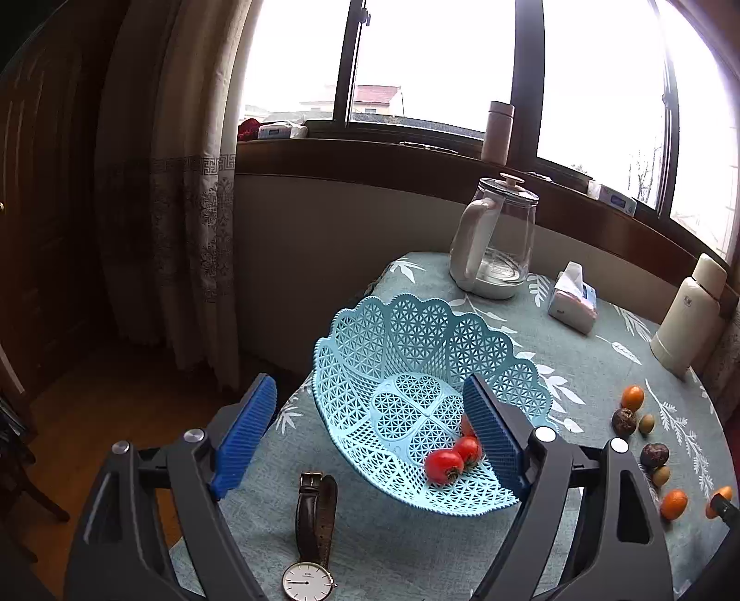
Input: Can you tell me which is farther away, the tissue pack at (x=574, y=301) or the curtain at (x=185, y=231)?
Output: I think the curtain.
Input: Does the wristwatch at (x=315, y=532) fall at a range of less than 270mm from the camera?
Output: yes
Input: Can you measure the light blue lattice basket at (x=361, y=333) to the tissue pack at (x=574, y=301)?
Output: The distance is about 385mm.
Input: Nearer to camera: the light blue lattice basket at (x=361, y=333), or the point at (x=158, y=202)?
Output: That would be the light blue lattice basket at (x=361, y=333).
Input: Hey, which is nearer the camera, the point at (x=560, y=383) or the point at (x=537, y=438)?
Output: Going with the point at (x=537, y=438).
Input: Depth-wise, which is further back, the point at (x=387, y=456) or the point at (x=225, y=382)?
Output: I'd go with the point at (x=225, y=382).
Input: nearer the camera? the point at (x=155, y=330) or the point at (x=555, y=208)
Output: The point at (x=555, y=208) is the nearer one.
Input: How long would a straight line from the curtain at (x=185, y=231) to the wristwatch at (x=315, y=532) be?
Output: Roughly 964mm.
